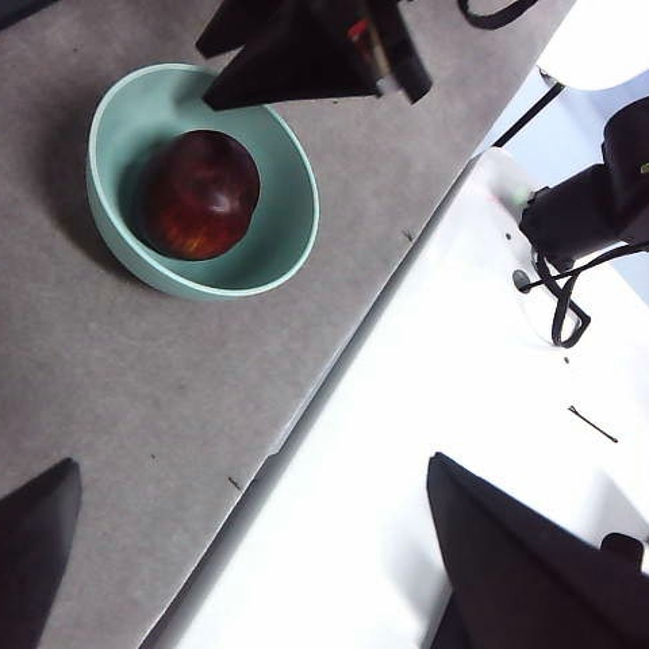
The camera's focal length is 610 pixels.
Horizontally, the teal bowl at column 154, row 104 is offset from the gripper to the left.
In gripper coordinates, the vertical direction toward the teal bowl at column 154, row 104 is up.
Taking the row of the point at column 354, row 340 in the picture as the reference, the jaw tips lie below it.
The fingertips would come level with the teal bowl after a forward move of 230 mm.
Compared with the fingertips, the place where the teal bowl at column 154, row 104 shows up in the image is higher.
